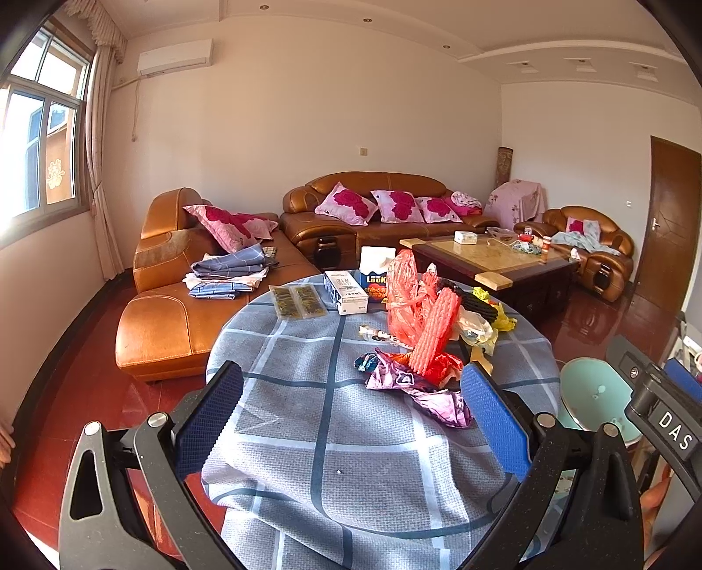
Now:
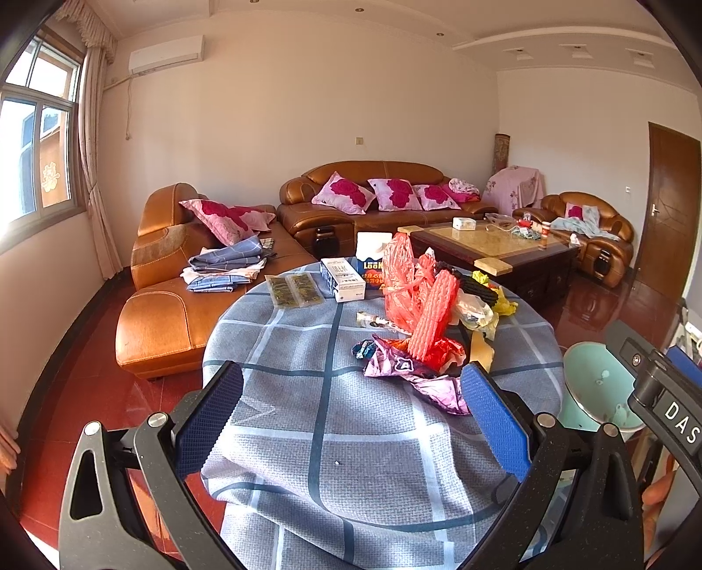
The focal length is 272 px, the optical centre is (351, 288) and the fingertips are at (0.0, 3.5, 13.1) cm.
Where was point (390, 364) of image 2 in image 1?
[391, 377]
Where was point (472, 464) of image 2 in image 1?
[469, 475]
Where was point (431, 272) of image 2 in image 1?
[434, 289]
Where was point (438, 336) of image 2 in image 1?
[439, 351]
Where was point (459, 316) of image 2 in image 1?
[459, 332]
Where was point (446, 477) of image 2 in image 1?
[444, 487]
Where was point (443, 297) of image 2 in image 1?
[445, 315]
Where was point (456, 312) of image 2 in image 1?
[457, 328]
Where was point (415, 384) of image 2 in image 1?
[416, 397]
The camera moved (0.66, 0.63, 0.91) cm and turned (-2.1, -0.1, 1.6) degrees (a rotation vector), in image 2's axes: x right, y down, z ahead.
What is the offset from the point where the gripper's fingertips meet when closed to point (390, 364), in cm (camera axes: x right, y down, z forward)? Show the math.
Match in image 1: (391, 377)
Lens distortion: small
With the camera's turn undone = (391, 377) rotated by (2.1, 0.1, -1.6) degrees = (393, 365)
Shift in x = 393 − 390 = 3 px, too small to triangulate
Depth by eye ≈ 30.9 cm
Right of the camera ≈ 4.5 cm
Down from the camera ≈ 8.9 cm
From the fingertips = (right, down, depth) − fingertips = (4.5, 8.9, 30.9) − (0.0, 3.5, 13.1) = (4.5, 5.4, 17.8) cm
Is that point where the fingertips would close? no
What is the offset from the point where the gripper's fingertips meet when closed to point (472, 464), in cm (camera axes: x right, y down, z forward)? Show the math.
Match in image 1: (469, 475)
Lens distortion: too large to triangulate
Depth by eye ≈ 19.3 cm
Right of the camera ≈ 11.2 cm
Down from the camera ≈ 16.3 cm
From the fingertips = (right, down, depth) − fingertips = (11.2, 16.3, 19.3) − (0.0, 3.5, 13.1) = (11.2, 12.8, 6.2) cm
Is that point where the fingertips would close? no
